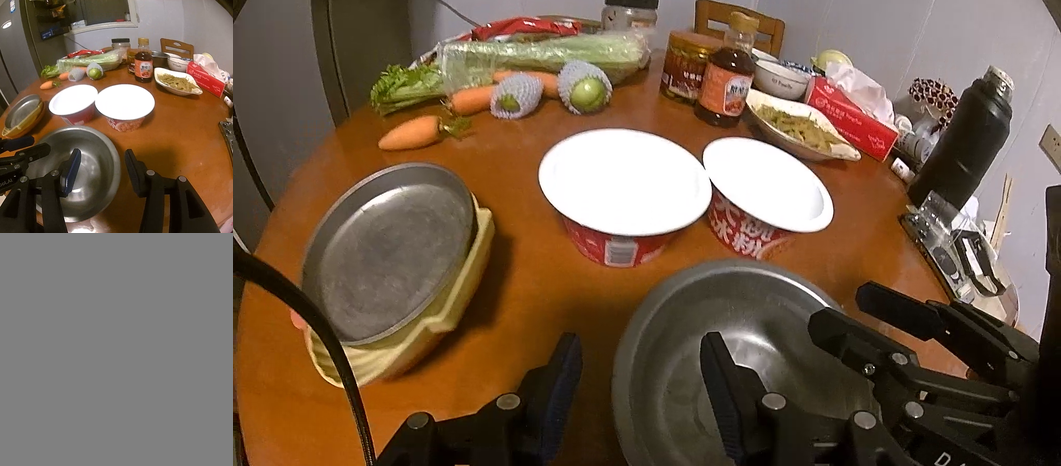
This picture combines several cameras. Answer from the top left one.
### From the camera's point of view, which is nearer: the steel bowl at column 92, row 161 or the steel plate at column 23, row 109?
the steel bowl

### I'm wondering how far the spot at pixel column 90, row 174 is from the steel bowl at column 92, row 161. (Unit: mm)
22 mm

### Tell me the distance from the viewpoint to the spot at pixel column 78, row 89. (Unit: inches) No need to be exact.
10 in

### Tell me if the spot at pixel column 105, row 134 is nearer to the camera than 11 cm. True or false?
false

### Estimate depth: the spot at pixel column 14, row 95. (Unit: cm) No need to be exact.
93 cm

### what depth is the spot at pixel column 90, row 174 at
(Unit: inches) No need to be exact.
6 in

